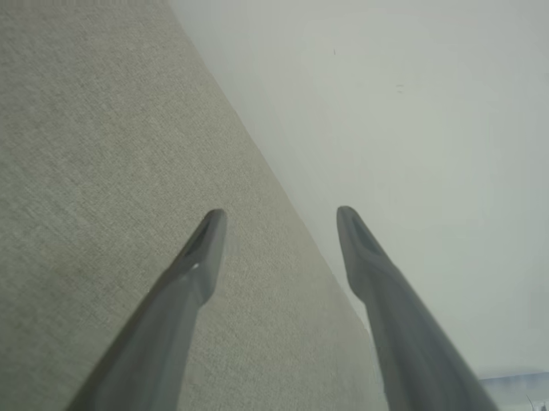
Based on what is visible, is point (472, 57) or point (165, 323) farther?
point (472, 57)

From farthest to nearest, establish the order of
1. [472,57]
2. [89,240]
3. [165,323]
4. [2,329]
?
[472,57]
[89,240]
[2,329]
[165,323]

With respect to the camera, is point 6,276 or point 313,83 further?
point 313,83

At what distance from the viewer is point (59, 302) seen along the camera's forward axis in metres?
0.15

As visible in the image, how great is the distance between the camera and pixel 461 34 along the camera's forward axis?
44.7 cm

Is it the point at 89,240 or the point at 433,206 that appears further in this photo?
the point at 433,206

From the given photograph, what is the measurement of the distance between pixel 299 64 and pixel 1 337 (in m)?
0.54

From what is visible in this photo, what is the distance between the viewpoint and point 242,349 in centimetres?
25.0

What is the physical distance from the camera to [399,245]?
28.90 inches

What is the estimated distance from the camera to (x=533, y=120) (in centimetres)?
50.5

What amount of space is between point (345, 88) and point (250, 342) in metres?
0.47

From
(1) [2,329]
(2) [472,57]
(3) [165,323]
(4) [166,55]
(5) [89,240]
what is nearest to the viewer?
(3) [165,323]

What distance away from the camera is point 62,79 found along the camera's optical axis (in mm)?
182

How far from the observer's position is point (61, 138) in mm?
171

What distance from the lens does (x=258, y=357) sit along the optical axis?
0.874ft

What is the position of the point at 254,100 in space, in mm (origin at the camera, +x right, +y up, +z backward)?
(-42, 217, -574)

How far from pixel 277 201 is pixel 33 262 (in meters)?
0.31

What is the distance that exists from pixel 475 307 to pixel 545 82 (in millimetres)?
675

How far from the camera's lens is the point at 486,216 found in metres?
0.64

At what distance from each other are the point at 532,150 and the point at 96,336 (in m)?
0.77

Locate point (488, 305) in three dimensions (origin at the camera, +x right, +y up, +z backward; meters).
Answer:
(0.663, -0.315, -0.817)

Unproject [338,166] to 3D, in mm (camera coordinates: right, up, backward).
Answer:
(145, 88, -630)

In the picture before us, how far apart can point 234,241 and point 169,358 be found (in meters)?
0.22
